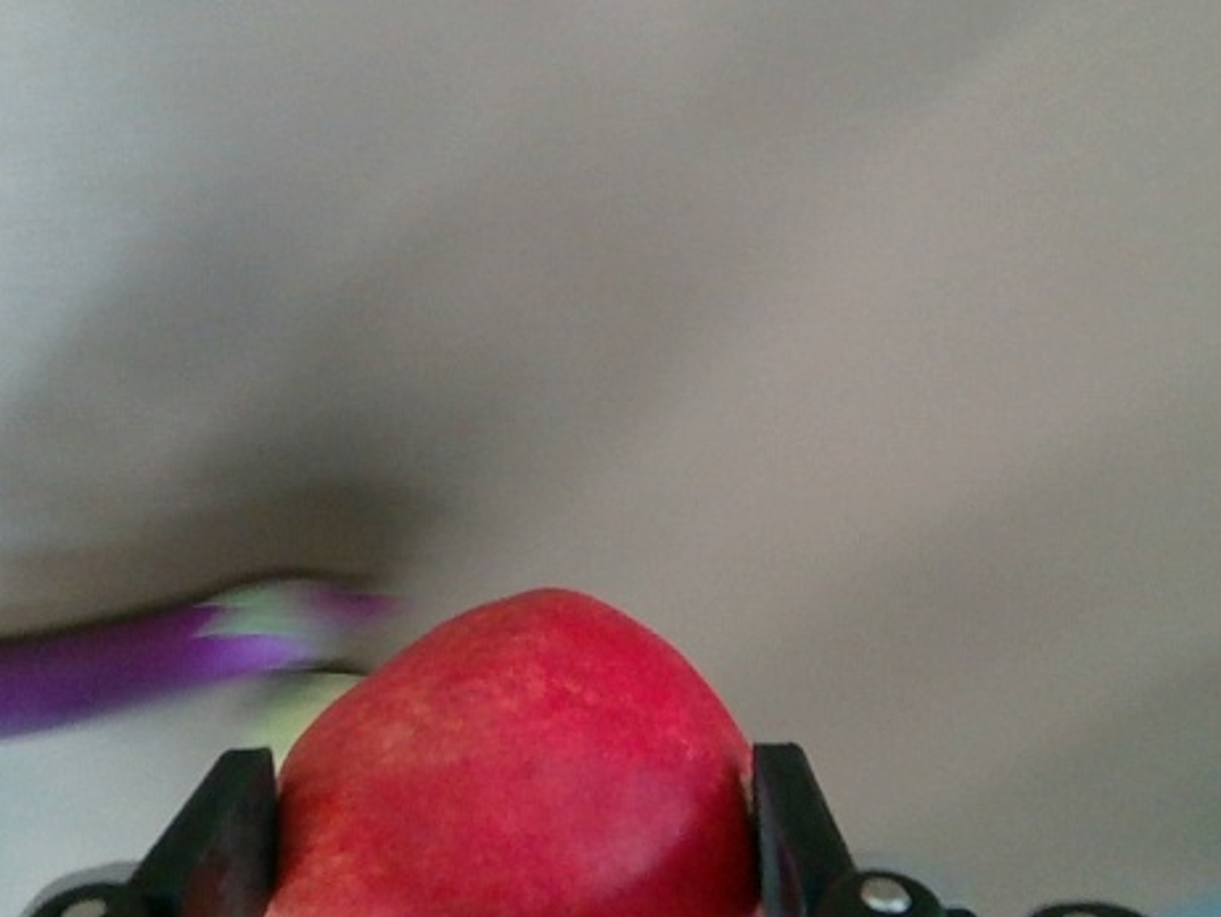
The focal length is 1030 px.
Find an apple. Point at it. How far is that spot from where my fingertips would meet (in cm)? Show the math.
Where the fingertips would meet: at (512, 778), depth ~ 16.4 cm
Apple: at (516, 839), depth ~ 12.5 cm
Ahead = object depth - fingertip depth = 12.5 - 16.4 = -3.9 cm
Right of the fingertips ~ 0.3 cm
Down from the fingertips ~ -0.7 cm
Total distance = sqrt(ahead**2 + right**2 + down**2) = sqrt((-3.9)**2 + 0.3**2 + (-0.7)**2) = 4.0 cm
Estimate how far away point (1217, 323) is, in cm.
39.4
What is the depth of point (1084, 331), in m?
0.390
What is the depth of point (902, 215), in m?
0.351
